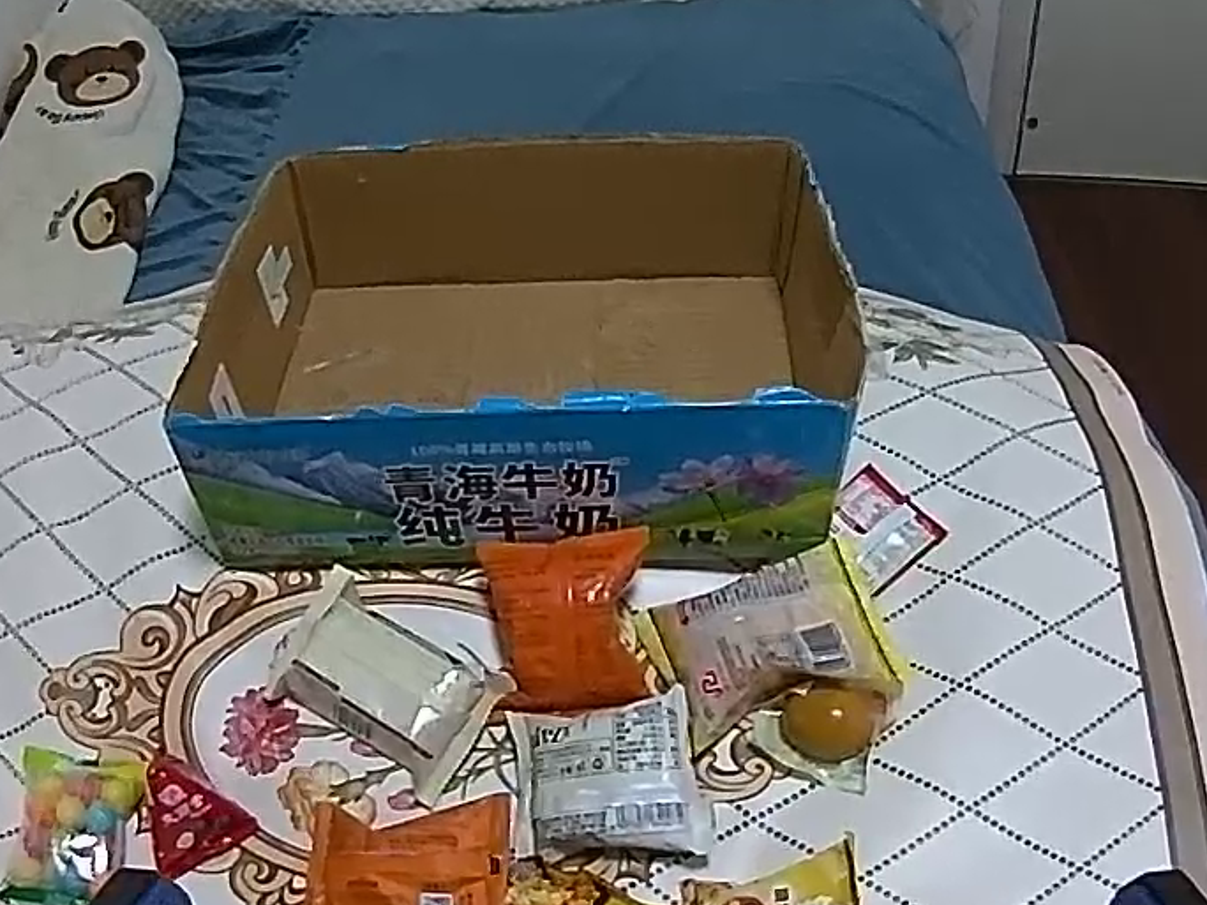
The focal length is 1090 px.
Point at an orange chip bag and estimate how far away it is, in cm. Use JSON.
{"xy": [565, 613], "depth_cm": 53.5}
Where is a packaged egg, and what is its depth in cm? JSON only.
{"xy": [823, 718], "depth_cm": 53.2}
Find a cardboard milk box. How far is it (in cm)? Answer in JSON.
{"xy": [523, 355], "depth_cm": 68.2}
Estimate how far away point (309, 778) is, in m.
0.532
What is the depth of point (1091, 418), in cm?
65.8
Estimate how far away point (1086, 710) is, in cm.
52.8
